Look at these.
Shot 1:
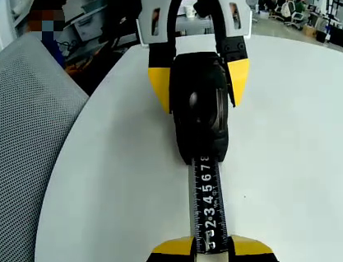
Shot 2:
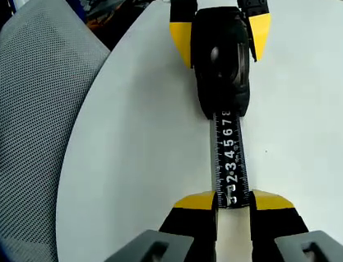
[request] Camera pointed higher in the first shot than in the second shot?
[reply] yes
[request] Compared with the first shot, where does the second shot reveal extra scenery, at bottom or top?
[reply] bottom
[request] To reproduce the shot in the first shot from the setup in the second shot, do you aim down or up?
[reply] up
